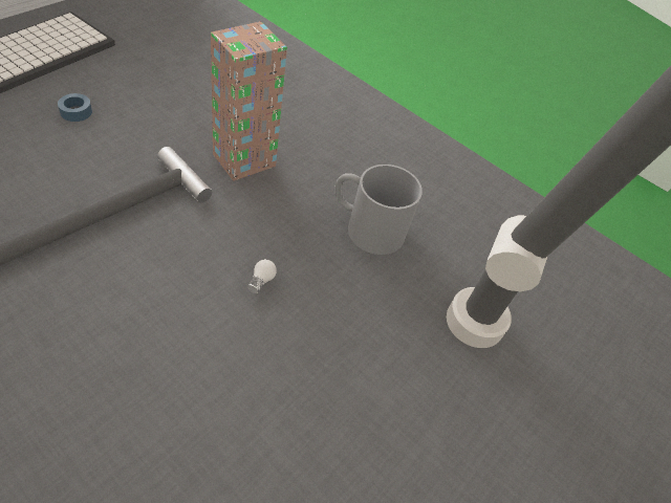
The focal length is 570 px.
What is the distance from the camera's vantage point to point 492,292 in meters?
0.692

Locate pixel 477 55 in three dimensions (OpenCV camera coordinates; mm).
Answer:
(627, -869, 2528)

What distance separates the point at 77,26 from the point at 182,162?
43.6 centimetres

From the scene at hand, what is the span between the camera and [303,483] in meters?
0.610

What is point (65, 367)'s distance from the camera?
0.649 meters

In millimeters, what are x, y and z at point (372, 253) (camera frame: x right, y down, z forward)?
(54, 2, 831)

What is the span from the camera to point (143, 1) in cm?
117.4

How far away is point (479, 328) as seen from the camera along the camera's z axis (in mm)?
734

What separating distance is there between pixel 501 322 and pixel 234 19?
33.22 inches

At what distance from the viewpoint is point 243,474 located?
1.989 ft

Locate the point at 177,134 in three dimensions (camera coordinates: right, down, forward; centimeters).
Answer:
(-26.2, -19.5, 93.0)

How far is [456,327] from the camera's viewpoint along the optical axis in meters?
0.748

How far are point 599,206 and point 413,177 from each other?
0.291 meters

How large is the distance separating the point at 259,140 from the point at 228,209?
0.373ft

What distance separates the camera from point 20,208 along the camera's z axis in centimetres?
78.4

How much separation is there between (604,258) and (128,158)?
0.761 meters

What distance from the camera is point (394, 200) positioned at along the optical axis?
856 mm
